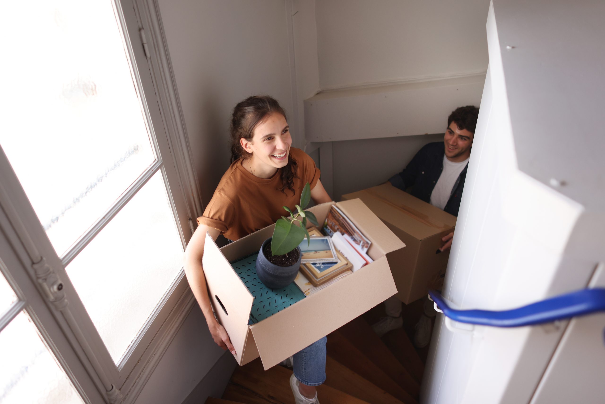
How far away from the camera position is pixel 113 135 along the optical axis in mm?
1002

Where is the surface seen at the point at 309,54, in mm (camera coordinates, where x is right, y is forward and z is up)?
(45, 2240, 987)

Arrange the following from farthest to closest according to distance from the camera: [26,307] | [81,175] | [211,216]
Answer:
[211,216] > [81,175] > [26,307]

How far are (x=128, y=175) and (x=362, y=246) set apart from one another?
0.85 metres

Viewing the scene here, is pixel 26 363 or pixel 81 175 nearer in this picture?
pixel 26 363

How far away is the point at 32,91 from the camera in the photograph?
2.45 feet

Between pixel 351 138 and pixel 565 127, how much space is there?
195 cm

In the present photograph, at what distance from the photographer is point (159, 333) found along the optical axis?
125 cm

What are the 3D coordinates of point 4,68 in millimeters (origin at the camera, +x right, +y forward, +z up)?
(-603, 676, 269)

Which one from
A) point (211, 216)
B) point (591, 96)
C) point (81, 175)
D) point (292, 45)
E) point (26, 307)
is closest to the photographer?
point (591, 96)

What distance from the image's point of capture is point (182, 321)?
139cm

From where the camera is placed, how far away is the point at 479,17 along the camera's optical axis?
6.52 feet

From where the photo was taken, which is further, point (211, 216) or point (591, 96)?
point (211, 216)

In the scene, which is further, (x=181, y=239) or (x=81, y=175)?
(x=181, y=239)

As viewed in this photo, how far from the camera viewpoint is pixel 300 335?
100 centimetres

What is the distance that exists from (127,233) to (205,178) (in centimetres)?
46

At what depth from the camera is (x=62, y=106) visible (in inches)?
32.7

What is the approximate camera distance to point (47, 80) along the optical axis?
0.79 meters

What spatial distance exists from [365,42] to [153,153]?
1.66 m

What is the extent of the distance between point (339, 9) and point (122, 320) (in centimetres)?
211

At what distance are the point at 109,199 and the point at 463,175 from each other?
1818 millimetres

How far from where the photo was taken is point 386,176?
2.72 m

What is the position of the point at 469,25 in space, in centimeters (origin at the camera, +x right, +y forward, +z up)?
(101, 203, 107)
